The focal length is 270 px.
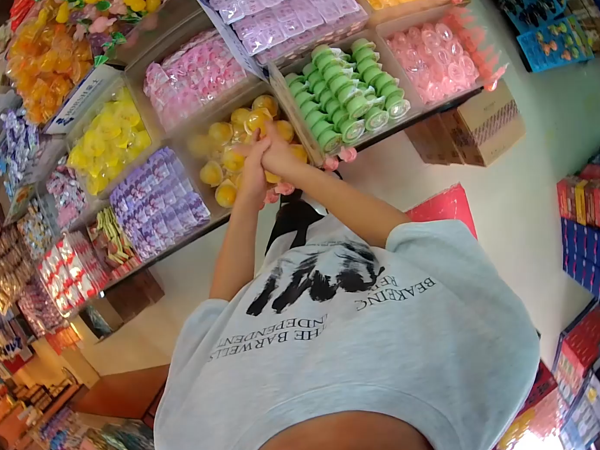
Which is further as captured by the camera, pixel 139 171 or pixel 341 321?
pixel 139 171

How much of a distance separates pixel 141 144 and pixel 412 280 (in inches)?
26.02

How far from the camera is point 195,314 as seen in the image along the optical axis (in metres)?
0.398

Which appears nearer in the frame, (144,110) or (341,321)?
(341,321)

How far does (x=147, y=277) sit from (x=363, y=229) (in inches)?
60.89

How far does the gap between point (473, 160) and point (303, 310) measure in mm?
973

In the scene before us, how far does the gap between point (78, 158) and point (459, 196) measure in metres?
1.843

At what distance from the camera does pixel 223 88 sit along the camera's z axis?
54.6cm

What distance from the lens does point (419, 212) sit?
144.0cm

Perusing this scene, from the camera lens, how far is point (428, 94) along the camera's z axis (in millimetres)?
626

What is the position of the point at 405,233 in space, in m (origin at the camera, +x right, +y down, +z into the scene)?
(0.155, 0.013, 0.370)

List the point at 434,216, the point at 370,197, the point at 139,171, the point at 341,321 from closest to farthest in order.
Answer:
the point at 341,321 < the point at 370,197 < the point at 139,171 < the point at 434,216

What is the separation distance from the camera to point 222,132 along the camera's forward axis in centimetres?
65.6

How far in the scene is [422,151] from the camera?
1.246 meters

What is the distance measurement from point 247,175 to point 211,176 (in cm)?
27.9

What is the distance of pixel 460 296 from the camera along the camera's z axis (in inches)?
8.51

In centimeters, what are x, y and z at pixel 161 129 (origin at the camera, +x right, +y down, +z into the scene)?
(-35.4, -24.9, 59.1)

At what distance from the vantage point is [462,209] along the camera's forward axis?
1.440m

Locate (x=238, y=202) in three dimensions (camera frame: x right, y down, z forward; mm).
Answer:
(-106, -39, 455)

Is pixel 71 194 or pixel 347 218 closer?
pixel 347 218

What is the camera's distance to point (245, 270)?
47.5 centimetres

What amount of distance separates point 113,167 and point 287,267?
549 millimetres

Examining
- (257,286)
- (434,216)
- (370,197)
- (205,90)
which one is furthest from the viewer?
(434,216)
